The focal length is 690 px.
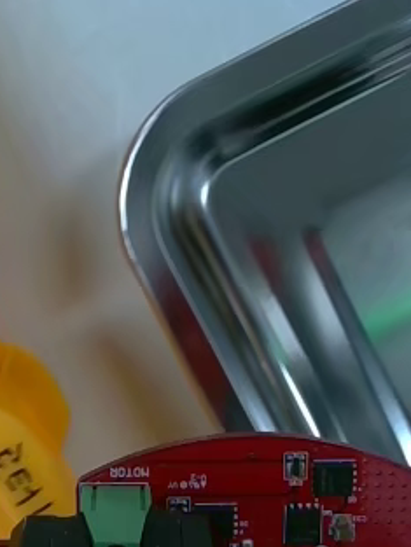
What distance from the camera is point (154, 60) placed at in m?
0.21

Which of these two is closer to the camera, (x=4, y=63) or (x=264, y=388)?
(x=4, y=63)

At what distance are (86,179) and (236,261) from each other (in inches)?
2.21

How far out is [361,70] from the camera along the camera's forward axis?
0.22 metres

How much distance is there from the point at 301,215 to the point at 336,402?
0.07 metres

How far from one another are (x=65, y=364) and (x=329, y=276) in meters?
0.09

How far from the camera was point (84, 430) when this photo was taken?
239mm

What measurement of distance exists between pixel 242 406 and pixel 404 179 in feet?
0.30

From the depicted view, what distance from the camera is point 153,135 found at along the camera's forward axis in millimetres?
187

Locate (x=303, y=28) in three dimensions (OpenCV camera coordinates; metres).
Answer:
(0.027, -0.067, 0.186)

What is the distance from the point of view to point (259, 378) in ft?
0.75

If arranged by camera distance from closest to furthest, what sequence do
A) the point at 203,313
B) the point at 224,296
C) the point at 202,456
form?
the point at 202,456
the point at 203,313
the point at 224,296

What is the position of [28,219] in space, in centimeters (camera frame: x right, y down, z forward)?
(-5.8, -1.8, 22.0)

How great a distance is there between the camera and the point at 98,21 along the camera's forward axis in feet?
0.68

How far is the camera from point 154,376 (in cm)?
23.7

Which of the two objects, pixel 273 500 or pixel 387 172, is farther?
pixel 387 172

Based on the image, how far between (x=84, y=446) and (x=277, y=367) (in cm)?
7.1

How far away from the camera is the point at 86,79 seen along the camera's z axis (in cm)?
21.2

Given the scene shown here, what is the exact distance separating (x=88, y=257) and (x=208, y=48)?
7.8 centimetres

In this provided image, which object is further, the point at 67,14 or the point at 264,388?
the point at 264,388

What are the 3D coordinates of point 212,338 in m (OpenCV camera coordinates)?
(0.002, 0.019, 0.204)

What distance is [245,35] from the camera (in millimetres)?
215

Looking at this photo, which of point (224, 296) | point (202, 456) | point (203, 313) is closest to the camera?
point (202, 456)
